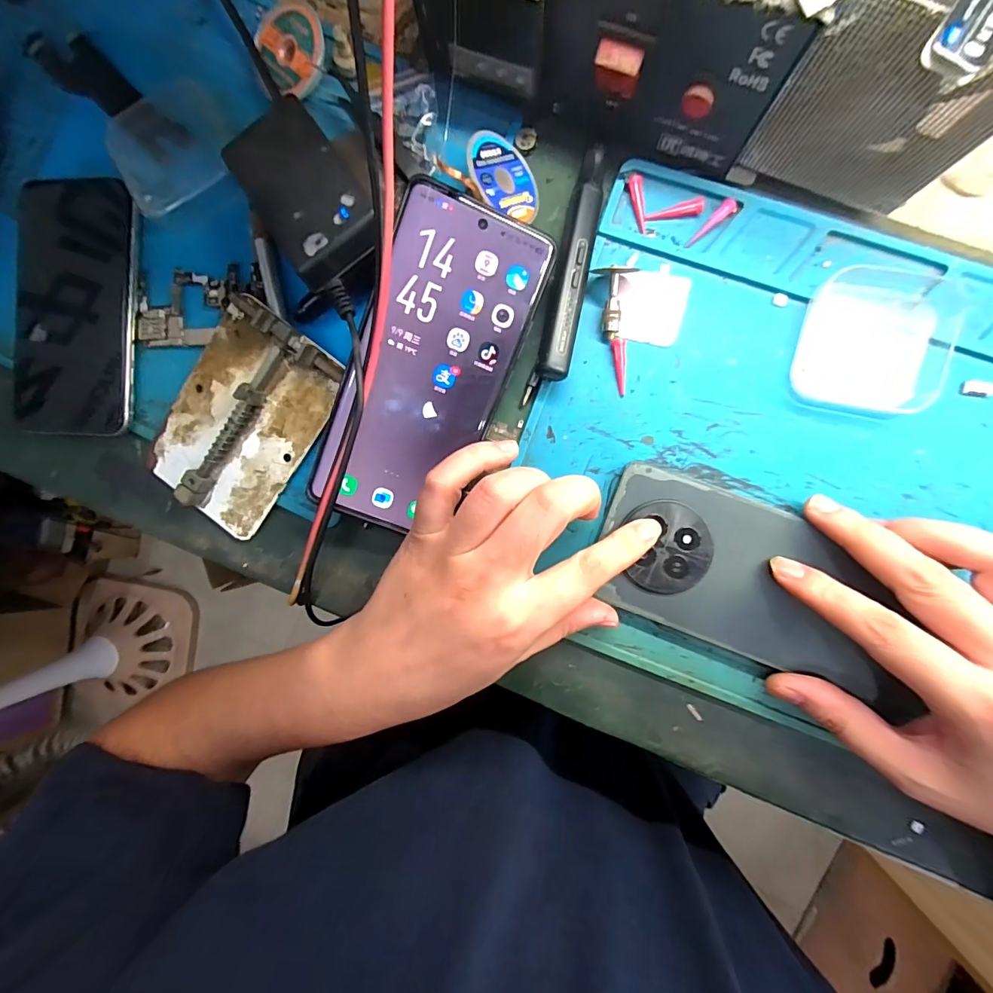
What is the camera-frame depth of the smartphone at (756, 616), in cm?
22.5
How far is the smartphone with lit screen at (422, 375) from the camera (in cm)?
22.5
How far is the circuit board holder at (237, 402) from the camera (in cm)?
24.4
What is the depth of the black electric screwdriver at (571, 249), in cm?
23.0
